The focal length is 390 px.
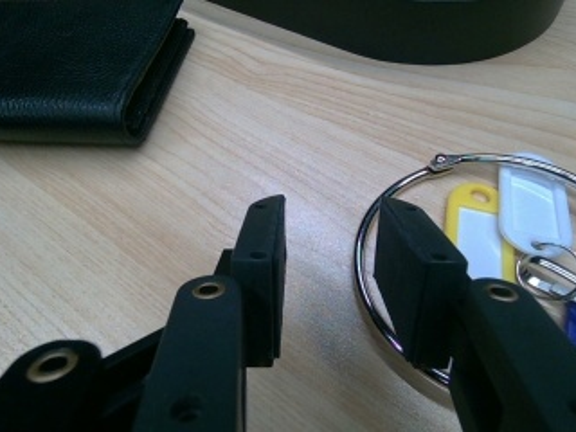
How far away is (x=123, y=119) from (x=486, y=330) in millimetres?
141

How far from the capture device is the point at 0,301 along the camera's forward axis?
131mm

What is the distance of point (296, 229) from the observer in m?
0.137

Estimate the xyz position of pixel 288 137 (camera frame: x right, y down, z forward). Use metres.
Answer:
(0.001, -0.032, 0.162)

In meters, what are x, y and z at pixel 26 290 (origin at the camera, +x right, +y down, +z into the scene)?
(-0.087, 0.025, 0.132)

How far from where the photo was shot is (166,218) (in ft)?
0.472

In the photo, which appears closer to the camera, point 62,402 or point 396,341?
point 62,402

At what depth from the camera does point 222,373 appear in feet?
0.170

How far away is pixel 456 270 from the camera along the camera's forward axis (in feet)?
0.230

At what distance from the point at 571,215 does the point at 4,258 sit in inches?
7.80

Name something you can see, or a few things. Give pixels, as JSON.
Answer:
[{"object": "key ring", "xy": [495, 177]}]

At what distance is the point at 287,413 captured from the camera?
0.105 metres

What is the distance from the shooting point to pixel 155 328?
12.1 cm

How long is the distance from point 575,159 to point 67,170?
200 mm

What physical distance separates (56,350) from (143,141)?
120 mm

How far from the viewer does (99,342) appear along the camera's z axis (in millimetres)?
120

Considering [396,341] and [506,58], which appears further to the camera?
[506,58]

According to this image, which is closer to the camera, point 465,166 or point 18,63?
point 465,166
